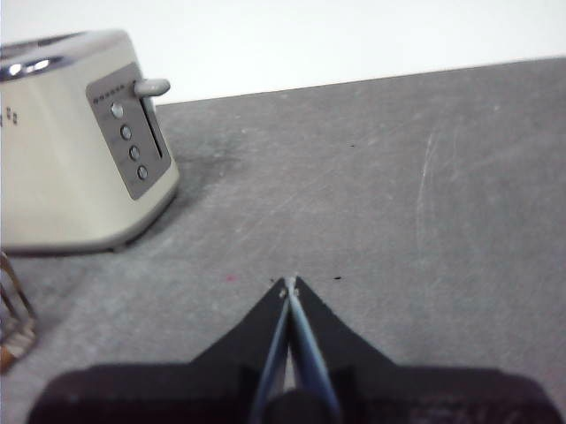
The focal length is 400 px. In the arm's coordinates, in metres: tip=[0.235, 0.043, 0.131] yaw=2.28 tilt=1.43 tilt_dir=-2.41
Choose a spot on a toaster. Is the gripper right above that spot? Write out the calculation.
Toaster: at (62, 169)
Where the gripper would land: below the picture
Error right in the picture ≈ -0.195 m
Error up in the picture ≈ 0.215 m
Picture right, in the arm's axes = (cos(yaw), sin(yaw)) = (cos(2.28), sin(2.28)) = (-0.651, 0.759)
Picture up, in the arm's axes = (-sin(yaw), cos(yaw)) = (-0.759, -0.651)
Move = error right × picture right + error up × picture up = -0.195 × (-0.651, 0.759) + 0.215 × (-0.759, -0.651) = (-0.036, -0.288) m
Goal = tip + move = (0.235, 0.043) + (-0.036, -0.288) = (0.199, -0.245) m
Distance to move = √((-0.036)² + (-0.288)²) = 0.290 m
Lined up (within 0.02 m)? 0.290 ≥ 0.02, so no
